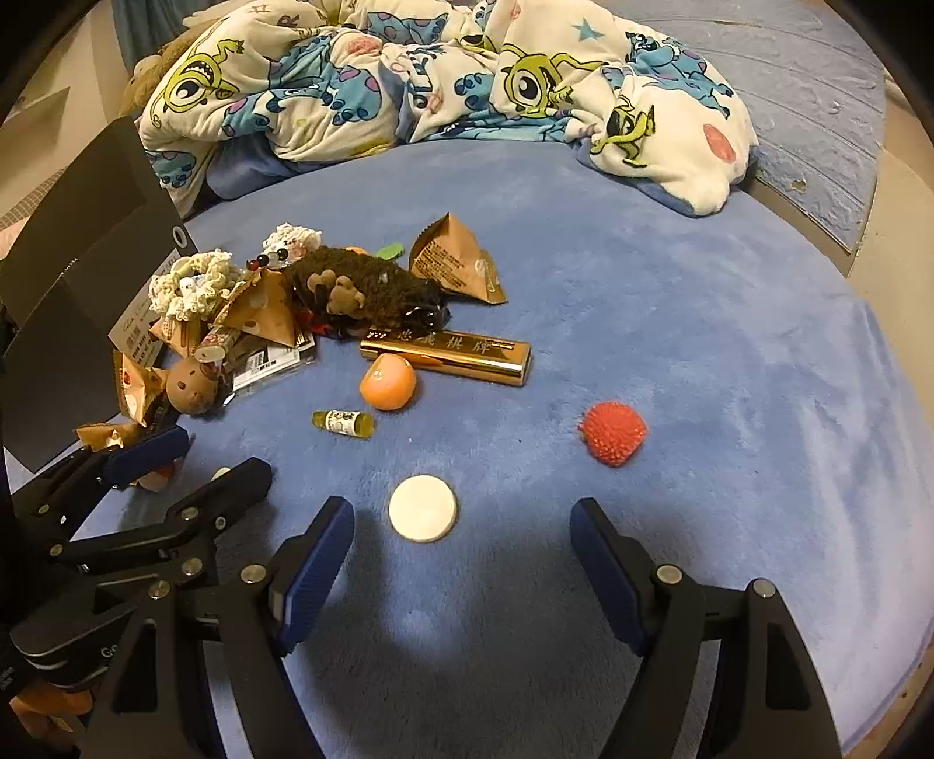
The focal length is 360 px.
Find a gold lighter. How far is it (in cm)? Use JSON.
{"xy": [494, 359], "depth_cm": 15.1}
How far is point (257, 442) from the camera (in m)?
0.156
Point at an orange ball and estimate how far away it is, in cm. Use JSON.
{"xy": [387, 386], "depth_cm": 14.4}
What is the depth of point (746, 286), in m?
0.170
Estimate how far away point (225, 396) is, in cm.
17.6
